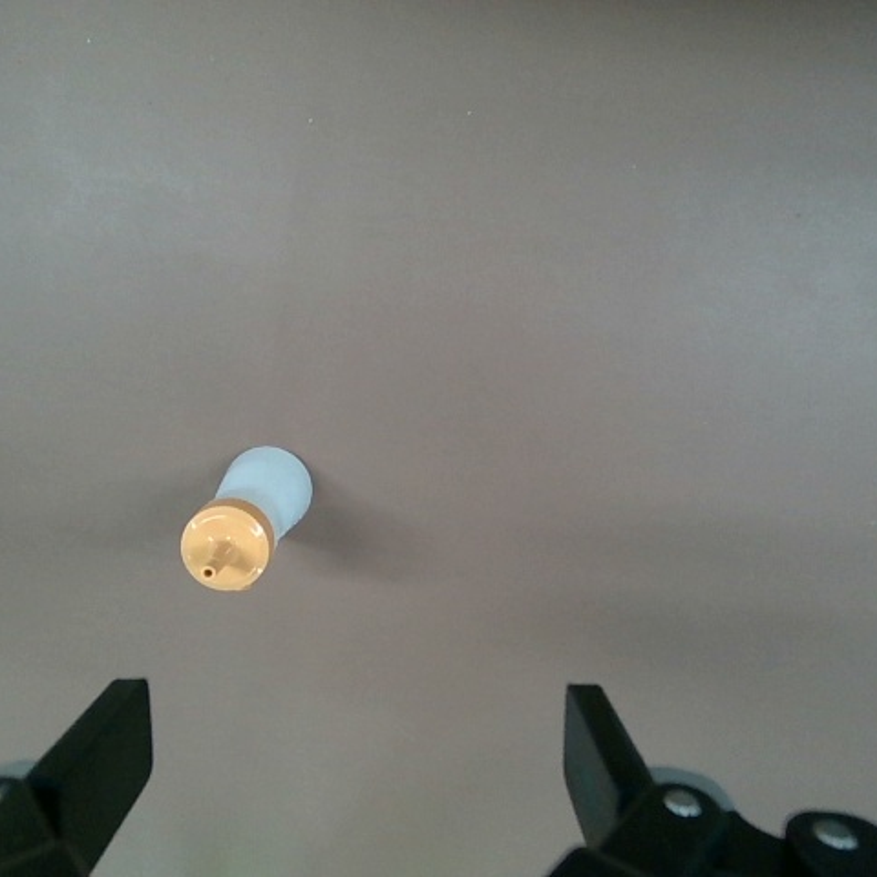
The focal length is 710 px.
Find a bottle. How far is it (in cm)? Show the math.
Pixel: (232, 534)
Endpoints: (215, 497), (277, 540)
Size in the image = sqrt((277 - 215)**2 + (540 - 497)**2) = 75 px
Real size ~ 4.6 cm
Depth = focal length * real size / size in the image = 710 * 4.6 / 75 = 43.5 cm
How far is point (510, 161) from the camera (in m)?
0.53
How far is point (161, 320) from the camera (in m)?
0.56
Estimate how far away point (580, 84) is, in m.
0.52
